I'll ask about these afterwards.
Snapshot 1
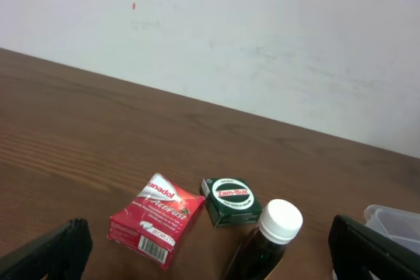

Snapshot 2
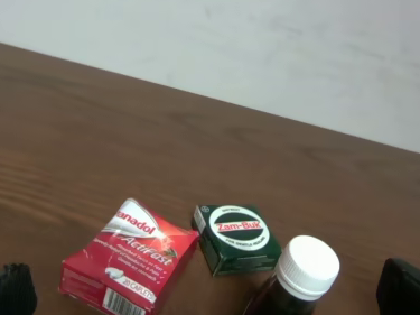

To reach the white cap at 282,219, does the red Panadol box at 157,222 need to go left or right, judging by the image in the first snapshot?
Right
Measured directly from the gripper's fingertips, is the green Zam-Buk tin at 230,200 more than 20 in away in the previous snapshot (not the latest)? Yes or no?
No
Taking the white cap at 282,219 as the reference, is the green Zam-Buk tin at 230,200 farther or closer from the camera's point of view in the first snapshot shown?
Farther
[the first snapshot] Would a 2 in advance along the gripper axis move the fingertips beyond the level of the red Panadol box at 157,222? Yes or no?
No
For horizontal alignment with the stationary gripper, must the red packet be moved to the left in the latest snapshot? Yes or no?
No
